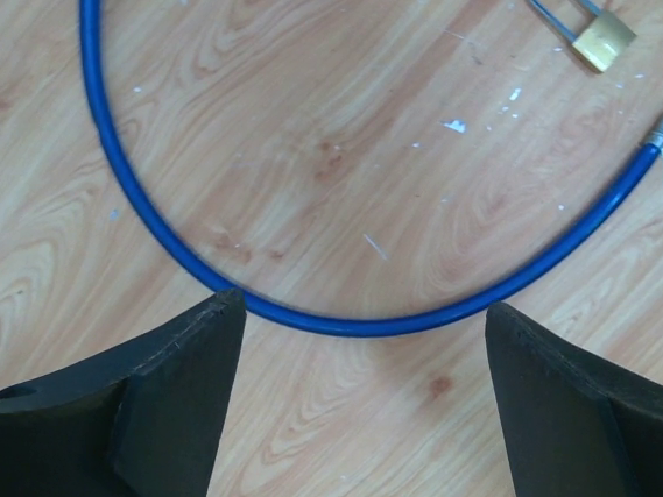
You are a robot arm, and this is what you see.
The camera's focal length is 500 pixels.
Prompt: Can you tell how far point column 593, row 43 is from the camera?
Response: 0.294 m or so.

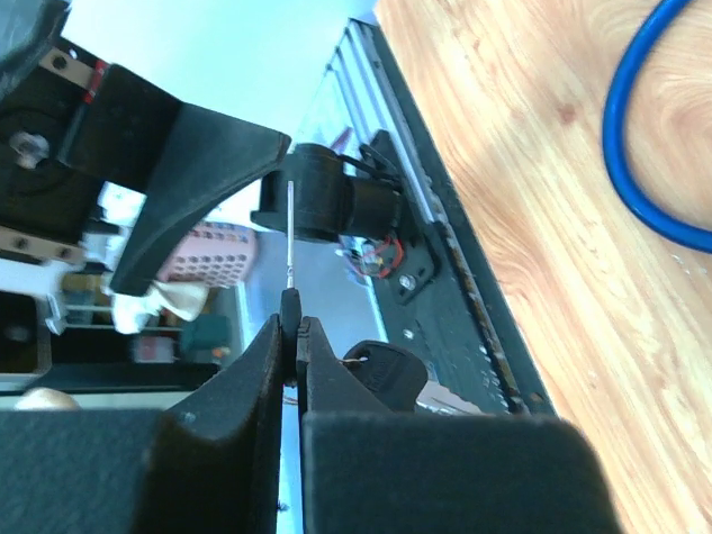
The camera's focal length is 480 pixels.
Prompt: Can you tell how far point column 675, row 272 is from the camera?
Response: 0.282 m or so.

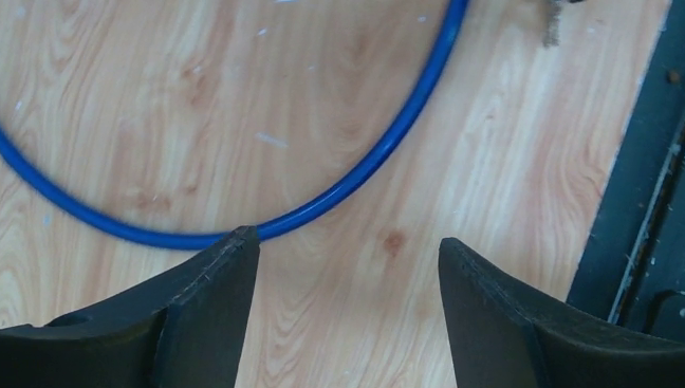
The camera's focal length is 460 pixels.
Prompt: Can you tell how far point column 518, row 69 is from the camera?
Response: 0.280 m or so.

